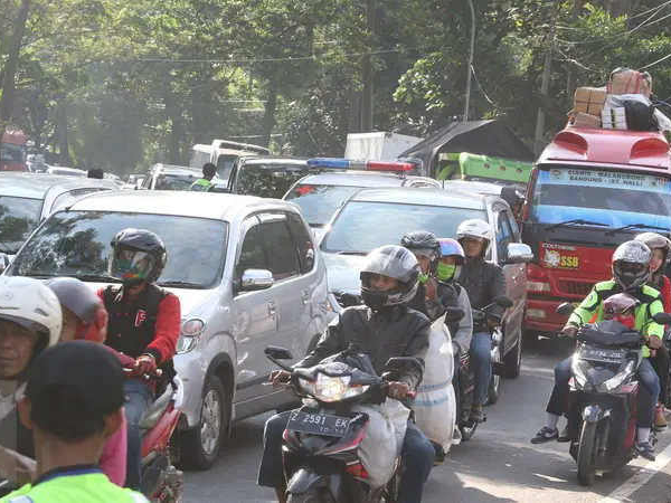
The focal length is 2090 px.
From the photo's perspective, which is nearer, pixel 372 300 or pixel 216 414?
pixel 372 300

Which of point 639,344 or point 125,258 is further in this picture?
point 639,344

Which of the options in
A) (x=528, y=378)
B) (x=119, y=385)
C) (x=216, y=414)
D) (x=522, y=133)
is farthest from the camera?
(x=522, y=133)

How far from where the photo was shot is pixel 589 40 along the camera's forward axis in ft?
169

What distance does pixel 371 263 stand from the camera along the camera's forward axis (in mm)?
10182

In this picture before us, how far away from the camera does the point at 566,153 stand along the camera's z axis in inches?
1065

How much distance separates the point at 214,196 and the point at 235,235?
1125 mm

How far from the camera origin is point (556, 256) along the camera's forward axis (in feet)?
84.1

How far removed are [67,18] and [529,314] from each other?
50.8 m

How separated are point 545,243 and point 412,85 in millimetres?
38669

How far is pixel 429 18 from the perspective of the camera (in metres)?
69.8

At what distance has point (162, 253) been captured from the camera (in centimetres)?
1011

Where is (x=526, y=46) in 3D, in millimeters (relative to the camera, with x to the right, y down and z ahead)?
(6457, -6950, 70642)

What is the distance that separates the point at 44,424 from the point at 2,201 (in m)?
14.5

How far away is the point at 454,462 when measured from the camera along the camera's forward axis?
14.9 m

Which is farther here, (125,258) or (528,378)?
(528,378)

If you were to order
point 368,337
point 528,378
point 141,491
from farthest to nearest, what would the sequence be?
point 528,378 > point 368,337 > point 141,491

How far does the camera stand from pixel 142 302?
10.0m

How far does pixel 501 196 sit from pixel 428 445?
54.9 feet

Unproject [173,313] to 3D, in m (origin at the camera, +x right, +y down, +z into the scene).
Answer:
(-0.77, 0.29, 9.92)

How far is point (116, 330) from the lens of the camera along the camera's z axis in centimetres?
998

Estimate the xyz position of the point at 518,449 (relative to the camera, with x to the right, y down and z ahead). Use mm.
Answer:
(1391, 1510, 15864)

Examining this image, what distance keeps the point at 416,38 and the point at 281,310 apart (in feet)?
208
